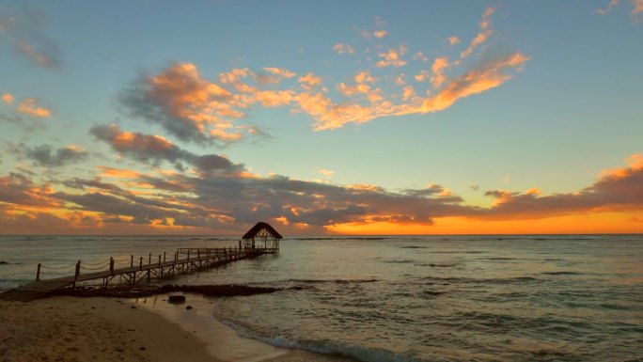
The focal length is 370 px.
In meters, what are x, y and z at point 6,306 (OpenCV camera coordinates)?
(-13.72, 5.48, 16.31)

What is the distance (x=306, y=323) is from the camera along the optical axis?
18.3 meters

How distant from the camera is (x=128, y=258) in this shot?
205 ft

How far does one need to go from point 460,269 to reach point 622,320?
94.2 ft

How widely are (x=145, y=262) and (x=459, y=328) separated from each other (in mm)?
43192

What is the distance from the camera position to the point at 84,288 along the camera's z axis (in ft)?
79.8

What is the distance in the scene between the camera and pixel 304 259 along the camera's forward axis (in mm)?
68000

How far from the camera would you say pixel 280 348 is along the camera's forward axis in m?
14.1

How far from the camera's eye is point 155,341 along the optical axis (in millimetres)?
13375

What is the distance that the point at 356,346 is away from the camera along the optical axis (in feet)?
47.0

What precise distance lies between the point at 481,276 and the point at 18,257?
237ft

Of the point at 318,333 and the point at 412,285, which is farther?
the point at 412,285

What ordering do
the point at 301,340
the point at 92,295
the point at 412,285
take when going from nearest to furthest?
the point at 301,340 → the point at 92,295 → the point at 412,285

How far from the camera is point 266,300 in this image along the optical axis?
2455 centimetres

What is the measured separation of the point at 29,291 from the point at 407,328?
20.1 metres

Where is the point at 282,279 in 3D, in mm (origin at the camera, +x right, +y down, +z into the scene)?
(-3860, 9766, 37094)

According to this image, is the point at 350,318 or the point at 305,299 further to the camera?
the point at 305,299

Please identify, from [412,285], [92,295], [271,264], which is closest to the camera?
[92,295]

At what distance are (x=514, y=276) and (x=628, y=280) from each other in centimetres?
940

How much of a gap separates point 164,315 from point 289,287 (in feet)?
45.1

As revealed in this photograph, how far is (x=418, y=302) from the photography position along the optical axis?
80.8ft

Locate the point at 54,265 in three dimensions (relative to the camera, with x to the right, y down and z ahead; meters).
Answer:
(-35.38, 11.19, 49.59)

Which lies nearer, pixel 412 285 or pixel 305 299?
pixel 305 299
